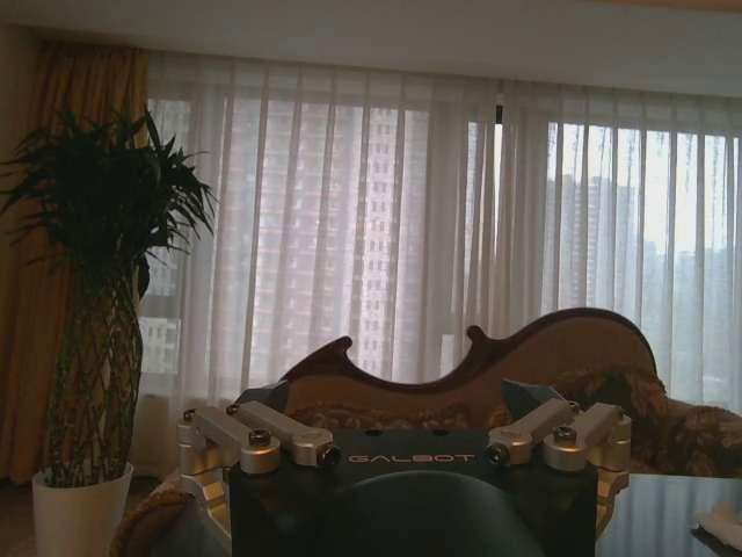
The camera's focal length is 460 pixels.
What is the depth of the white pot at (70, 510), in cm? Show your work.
Actual span ≈ 30.9 cm
Opposite edges: (34, 510), (123, 510)
Span in pixels = 123 - 34 = 89 px
Distance = focal length × actual span / span in pixels = 460 × 30.9 / 89 = 159.7 cm
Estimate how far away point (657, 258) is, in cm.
266.3
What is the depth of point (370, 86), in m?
2.61
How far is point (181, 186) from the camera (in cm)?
193.2
